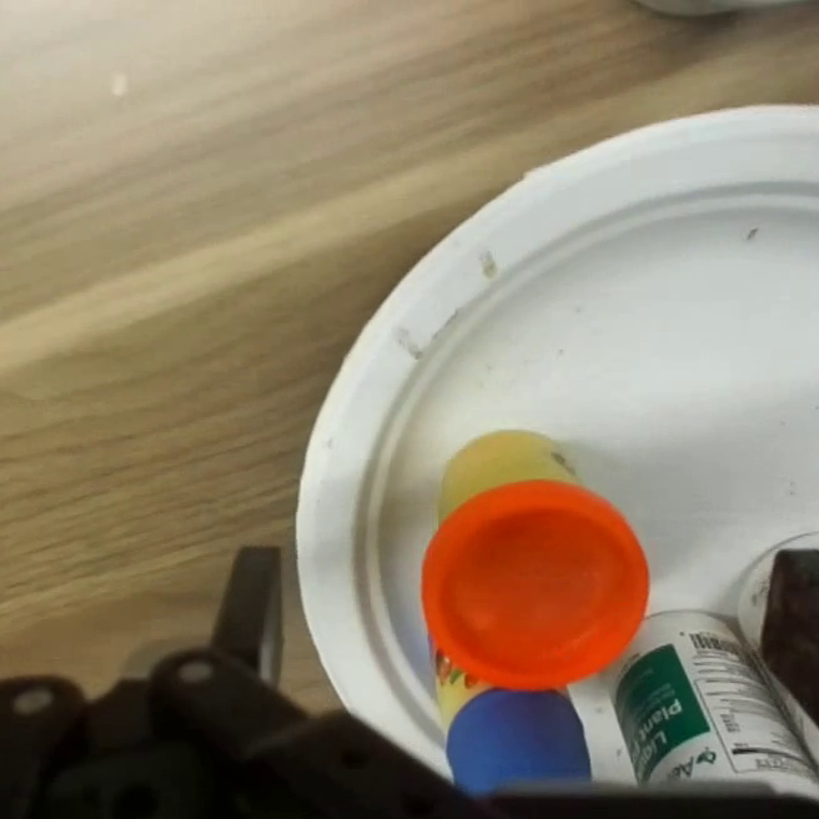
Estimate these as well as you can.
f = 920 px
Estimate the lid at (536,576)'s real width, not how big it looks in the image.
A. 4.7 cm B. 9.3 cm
A
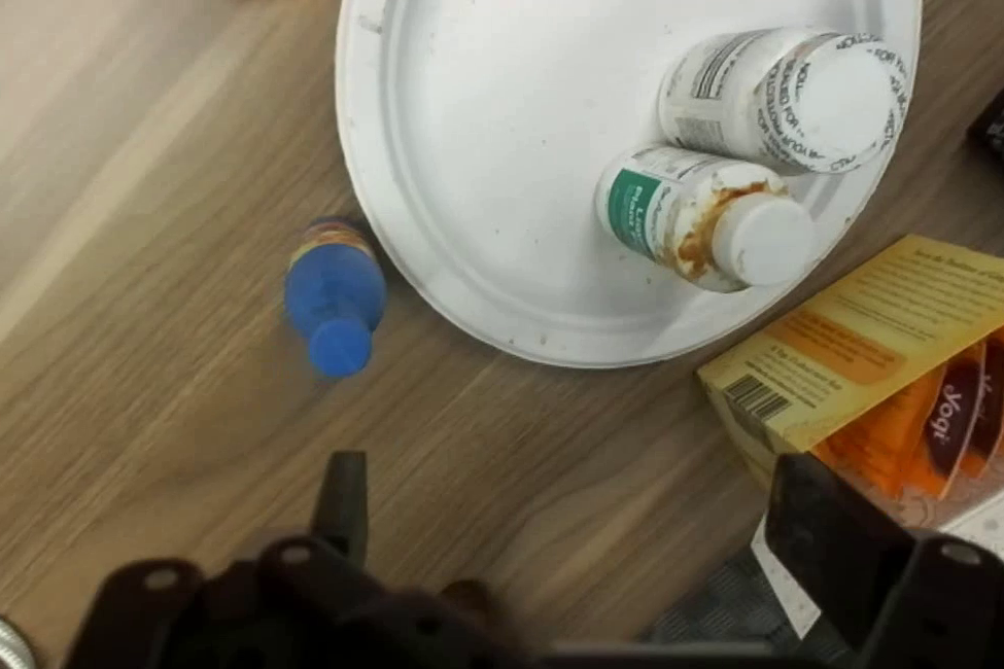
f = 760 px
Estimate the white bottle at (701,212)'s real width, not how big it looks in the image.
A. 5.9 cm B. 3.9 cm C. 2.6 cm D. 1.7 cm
B
